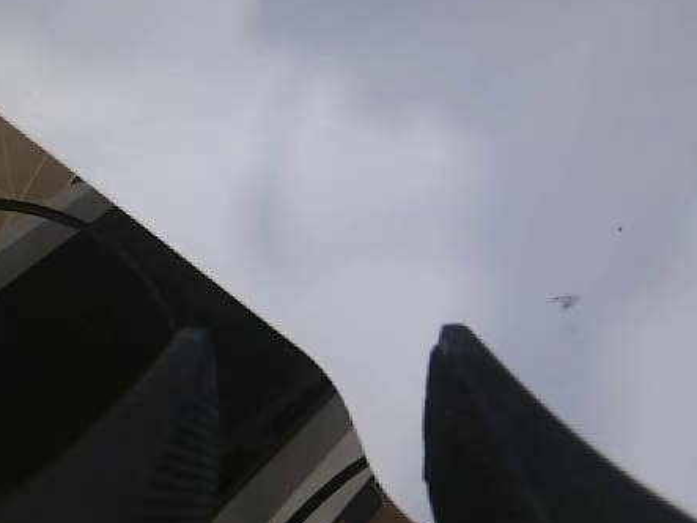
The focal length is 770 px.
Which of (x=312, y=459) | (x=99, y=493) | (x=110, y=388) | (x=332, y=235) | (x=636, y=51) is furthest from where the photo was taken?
(x=312, y=459)

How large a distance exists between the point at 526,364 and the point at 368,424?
6.0 cm

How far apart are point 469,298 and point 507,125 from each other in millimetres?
61

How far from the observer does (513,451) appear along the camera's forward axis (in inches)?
3.35

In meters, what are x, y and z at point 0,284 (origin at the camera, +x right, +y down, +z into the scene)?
(-0.269, 0.017, 0.595)

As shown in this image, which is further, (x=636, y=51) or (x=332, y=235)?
(x=332, y=235)

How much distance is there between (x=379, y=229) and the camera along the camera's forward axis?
0.901 ft

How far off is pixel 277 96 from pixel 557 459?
0.212 m

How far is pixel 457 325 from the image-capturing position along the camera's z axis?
0.274m

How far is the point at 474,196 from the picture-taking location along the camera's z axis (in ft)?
0.872

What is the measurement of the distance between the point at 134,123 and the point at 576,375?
0.182m

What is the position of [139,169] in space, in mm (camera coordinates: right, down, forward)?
(-80, -35, 289)

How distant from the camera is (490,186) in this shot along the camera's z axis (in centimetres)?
26.4

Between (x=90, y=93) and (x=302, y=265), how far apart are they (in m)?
0.105

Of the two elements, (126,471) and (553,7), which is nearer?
(126,471)

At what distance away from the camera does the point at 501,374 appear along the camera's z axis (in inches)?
3.97

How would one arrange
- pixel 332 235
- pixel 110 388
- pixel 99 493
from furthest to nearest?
1. pixel 110 388
2. pixel 332 235
3. pixel 99 493

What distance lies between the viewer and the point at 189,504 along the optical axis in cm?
10.1

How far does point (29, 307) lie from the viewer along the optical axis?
565 mm

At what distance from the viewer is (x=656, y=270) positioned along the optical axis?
25.7cm

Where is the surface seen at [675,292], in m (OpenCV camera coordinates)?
(0.106, 0.009, 0.257)

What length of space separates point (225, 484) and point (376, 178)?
493 mm

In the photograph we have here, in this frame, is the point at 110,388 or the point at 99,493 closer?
the point at 99,493
